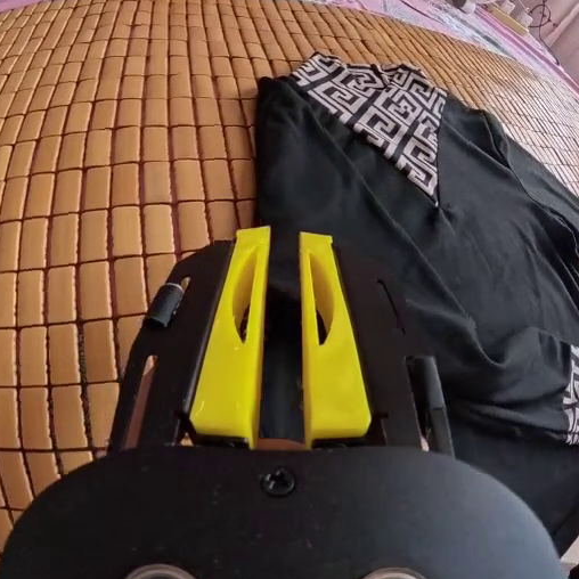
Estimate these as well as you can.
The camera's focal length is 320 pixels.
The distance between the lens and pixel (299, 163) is 229 millimetres.
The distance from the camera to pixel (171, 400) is 68 millimetres.
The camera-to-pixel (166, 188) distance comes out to 214 millimetres.
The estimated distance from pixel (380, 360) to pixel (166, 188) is 198 millimetres.
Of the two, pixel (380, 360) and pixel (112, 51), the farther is pixel (112, 51).
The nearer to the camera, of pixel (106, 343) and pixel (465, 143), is pixel (106, 343).
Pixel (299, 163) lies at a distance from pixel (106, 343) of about 182 millimetres.
